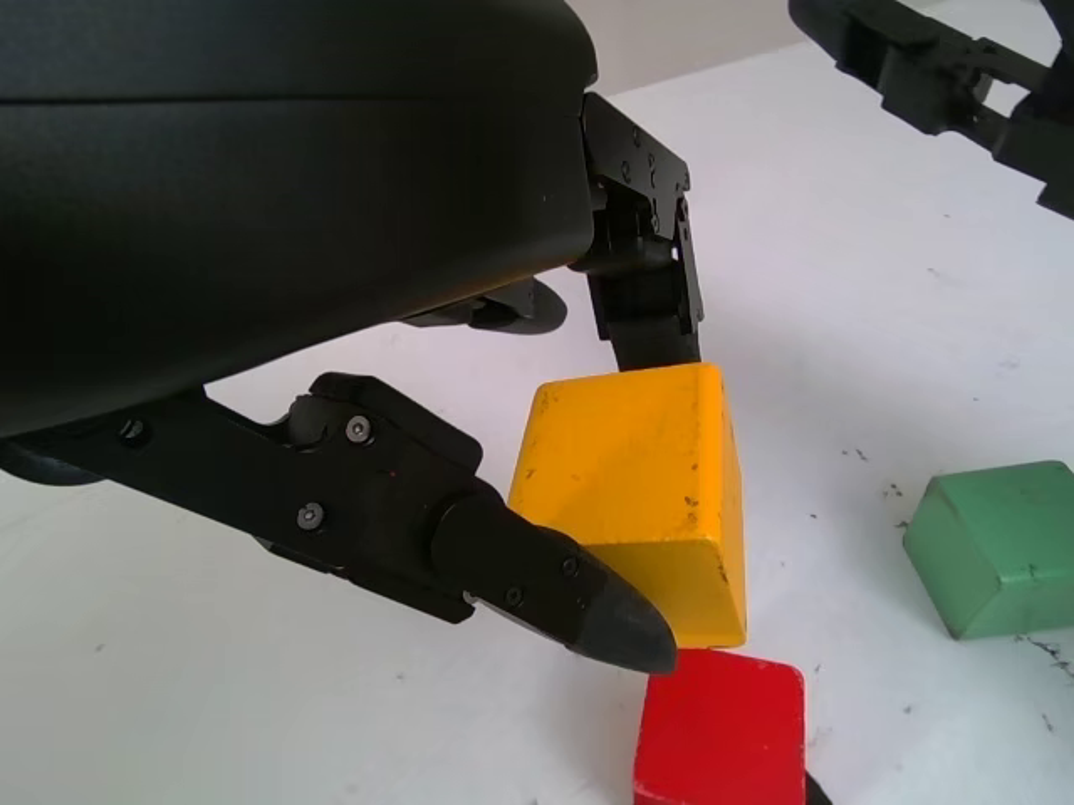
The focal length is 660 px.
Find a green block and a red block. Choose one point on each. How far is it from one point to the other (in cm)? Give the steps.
Green block: at (990, 535), depth: about 22.7 cm
Red block: at (722, 742), depth: about 19.5 cm
Offset in the image plane: about 11.6 cm
Depth offset = 22.7 - 19.5 = 3.2 cm
Total distance = sqrt(offset in the image plane^2 + depth offset^2) = sqrt(11.6^2 + 3.2^2) = 12.0 cm
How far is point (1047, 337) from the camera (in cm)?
35.0
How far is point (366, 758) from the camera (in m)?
0.260
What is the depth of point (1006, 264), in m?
0.392
